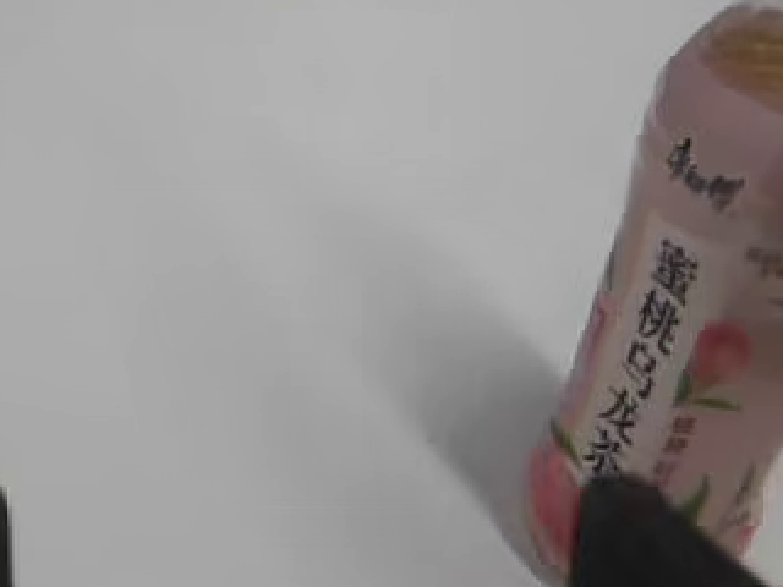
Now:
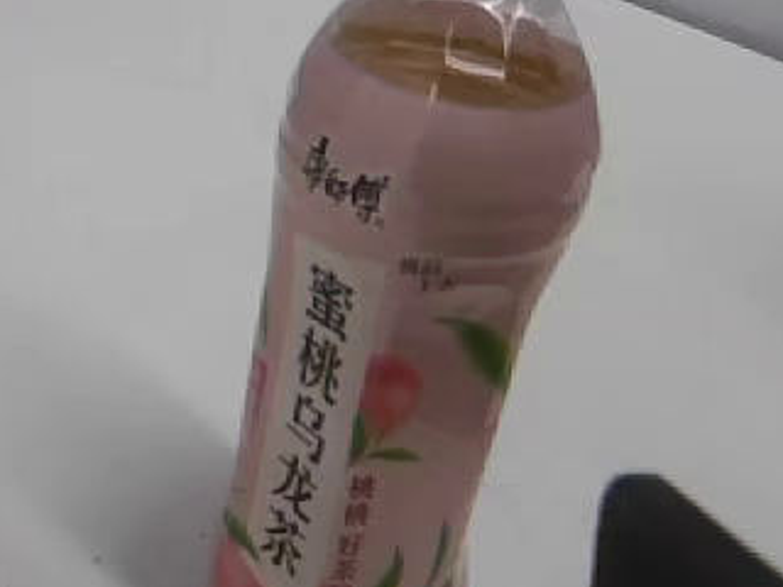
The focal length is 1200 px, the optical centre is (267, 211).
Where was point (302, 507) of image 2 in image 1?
[625, 431]
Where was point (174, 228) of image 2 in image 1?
[505, 158]
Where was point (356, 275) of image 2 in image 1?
[702, 254]
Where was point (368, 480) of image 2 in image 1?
[689, 420]
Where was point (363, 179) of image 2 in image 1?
[720, 178]
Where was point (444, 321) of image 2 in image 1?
[778, 302]
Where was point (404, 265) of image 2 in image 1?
[749, 253]
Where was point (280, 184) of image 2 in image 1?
[639, 165]
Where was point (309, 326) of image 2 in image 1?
[653, 287]
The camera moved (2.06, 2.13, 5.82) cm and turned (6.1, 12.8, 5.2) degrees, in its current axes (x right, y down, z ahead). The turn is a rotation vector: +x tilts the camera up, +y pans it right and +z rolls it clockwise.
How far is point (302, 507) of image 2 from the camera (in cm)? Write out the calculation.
Same point in image 1: (625, 431)
Lens distortion: small
With the camera's turn undone = (625, 431) rotated by (-6.1, -12.8, -5.2) degrees = (376, 533)
Shift in x = 376 - 302 = 74 px
Pixels from centre = 376 - 267 = 109 px
Depth = (focal length * move right - pixels from centre * move ahead) / shift = (1200 * 2.06 - 109 * 5.82) / 74 = (2472 - 634.38) / 74 = 1837.62 / 74 = 24.8 cm
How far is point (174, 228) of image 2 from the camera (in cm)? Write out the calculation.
Same point in image 1: (505, 158)
Lens distortion: small
With the camera's turn undone = (505, 158) rotated by (-6.1, -12.8, -5.2) degrees = (234, 277)
Shift in x = 234 - 174 = 60 px
Pixels from centre = 234 - 267 = -33 px
Depth = (focal length * move right - pixels from centre * move ahead) / shift = (1200 * 2.06 - (-33) * 5.82) / 60 = (2472 - (-192.06)) / 60 = 2664.06 / 60 = 44.4 cm
